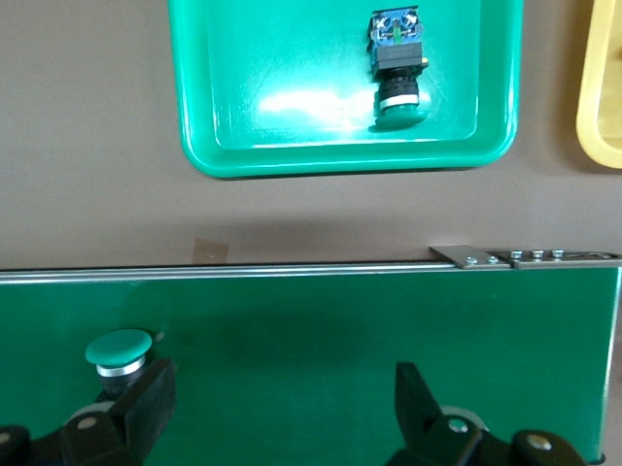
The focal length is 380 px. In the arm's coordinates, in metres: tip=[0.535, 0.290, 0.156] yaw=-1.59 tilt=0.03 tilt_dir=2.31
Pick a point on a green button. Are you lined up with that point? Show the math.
Green button: pixel (118, 349)
Going straight down, the gripper lands at: (299, 303)
Gap right in the image ≈ -0.120 m
Gap up in the image ≈ -0.026 m
Image right, in the arm's axes = (cos(yaw), sin(yaw)) = (cos(-1.59), sin(-1.59)) = (-0.019, -1.000)
Image up, in the arm's axes = (-sin(yaw), cos(yaw)) = (1.000, -0.019)
Move = gap right × image right + gap up × image up = -0.120 × (-0.019, -1.000) + (-0.026) × (1.000, -0.019) = (-0.024, 0.120) m
Target = tip + move = (0.535, 0.290) + (-0.024, 0.120) = (0.511, 0.410) m
Length of the move = √((-0.024)² + 0.120²) = 0.122 m
Lined up (within 0.02 m)? 0.122 ≥ 0.02, so no
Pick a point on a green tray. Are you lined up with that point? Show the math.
Green tray: pixel (277, 87)
Going straight down, the gripper lands at: (299, 303)
Gap right in the image ≈ -0.018 m
Gap up in the image ≈ 0.157 m
Image right, in the arm's axes = (cos(yaw), sin(yaw)) = (cos(-1.59), sin(-1.59)) = (-0.019, -1.000)
Image up, in the arm's axes = (-sin(yaw), cos(yaw)) = (1.000, -0.019)
Move = gap right × image right + gap up × image up = -0.018 × (-0.019, -1.000) + 0.157 × (1.000, -0.019) = (0.157, 0.015) m
Target = tip + move = (0.535, 0.290) + (0.157, 0.015) = (0.692, 0.305) m
Length of the move = √(0.157² + 0.015²) = 0.158 m
Lined up (within 0.02 m)? 0.158 ≥ 0.02, so no
